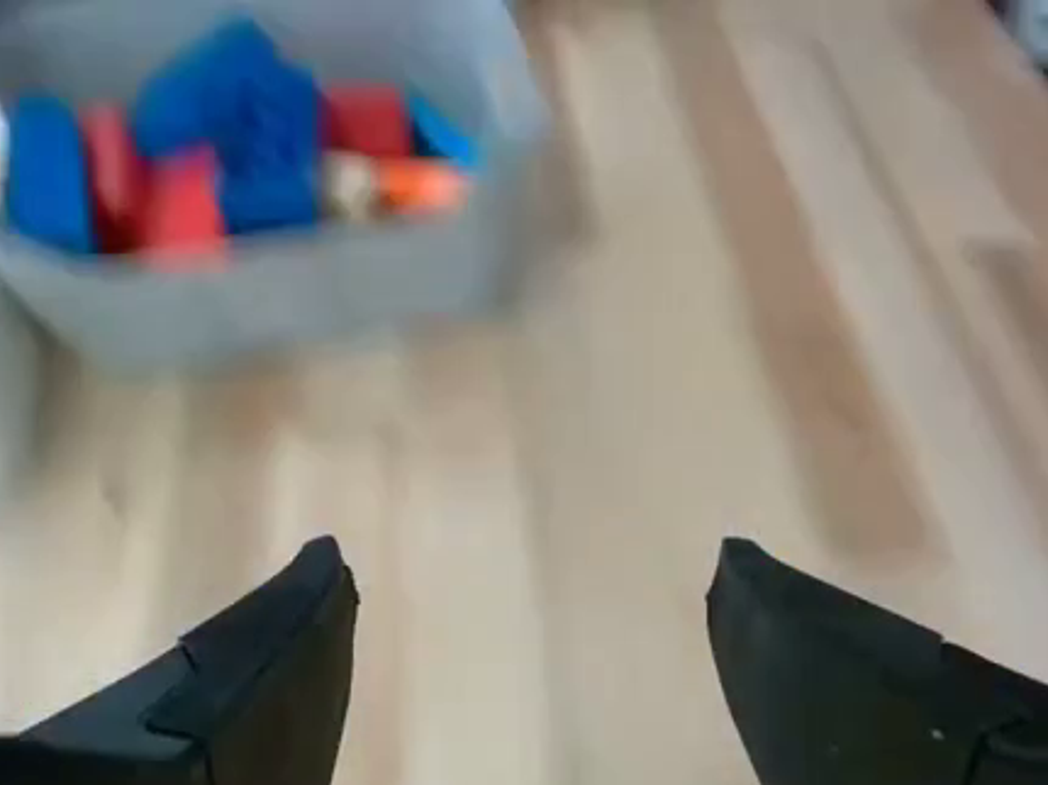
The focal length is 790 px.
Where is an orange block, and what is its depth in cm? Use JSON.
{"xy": [425, 186], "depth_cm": 29.9}
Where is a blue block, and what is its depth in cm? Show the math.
Position in the image: (45, 191)
Edges: (5, 180), (84, 171)
Span in the image = √((84 − 5)² + (180 − 171)²) = 80 px
Physical span ≈ 2.6 cm
Depth = focal length × physical span ÷ span in the image = 790 × 2.6 ÷ 80 = 25.7 cm
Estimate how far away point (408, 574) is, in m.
0.258
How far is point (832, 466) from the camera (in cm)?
27.6
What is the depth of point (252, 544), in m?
0.266
